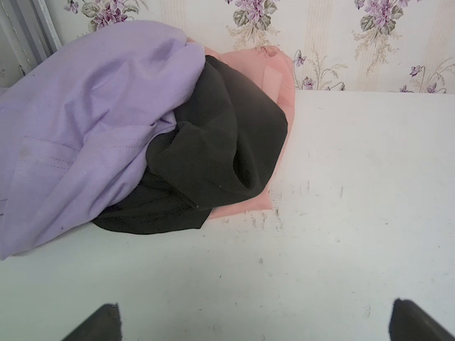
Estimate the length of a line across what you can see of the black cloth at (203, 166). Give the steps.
True size: about 17.3 cm
Endpoints: (158, 232), (259, 88)
Size in pixels = sqrt((259 - 158)^2 + (232 - 88)^2) = 176 px
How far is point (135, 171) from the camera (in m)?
0.251
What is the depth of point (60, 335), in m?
0.196
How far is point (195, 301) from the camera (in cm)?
21.7
